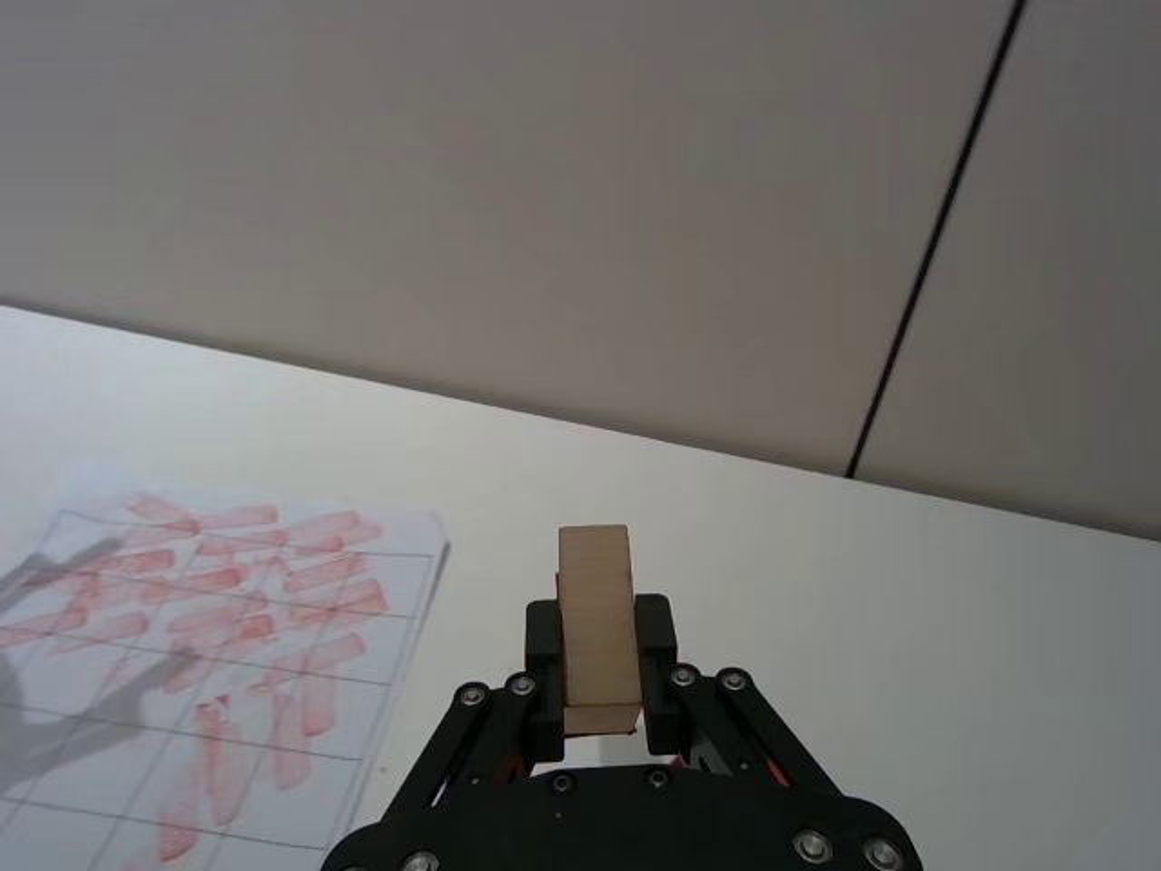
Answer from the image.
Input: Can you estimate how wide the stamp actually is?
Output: 0.7 in
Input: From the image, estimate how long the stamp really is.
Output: 1.9 in
